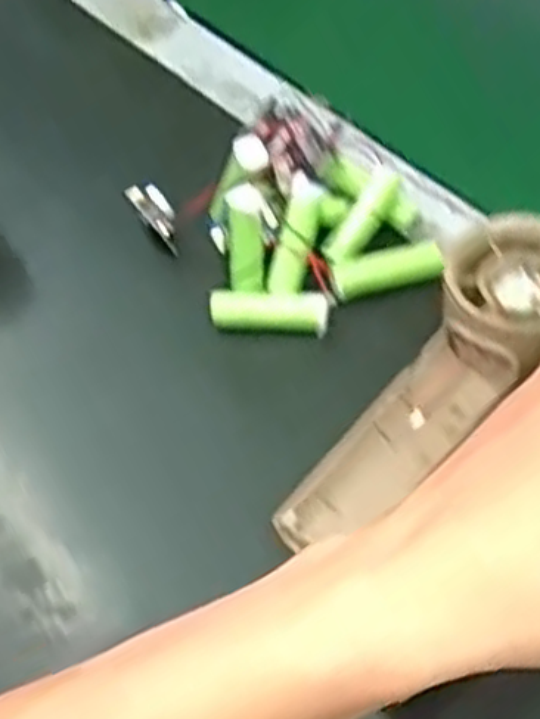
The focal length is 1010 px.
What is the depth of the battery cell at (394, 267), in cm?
44.5
